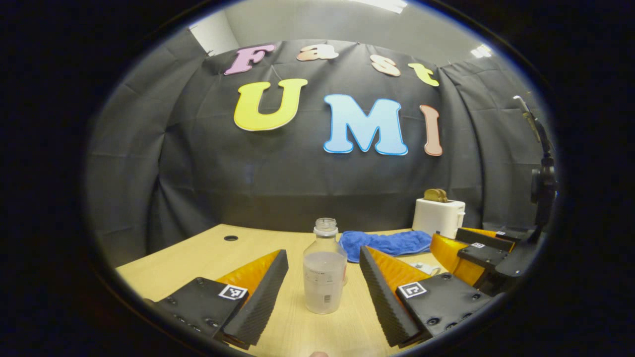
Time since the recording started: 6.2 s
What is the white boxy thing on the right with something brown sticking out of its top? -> A toaster.
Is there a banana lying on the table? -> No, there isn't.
what depth is the desk seen at column 198, row 258 at -> 33.9 cm.
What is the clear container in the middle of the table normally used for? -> Holding liquids.
Report the depth value at pixel column 202, row 161. -> 63.8 cm.
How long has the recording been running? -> The recording has been running for 6.2 seconds.
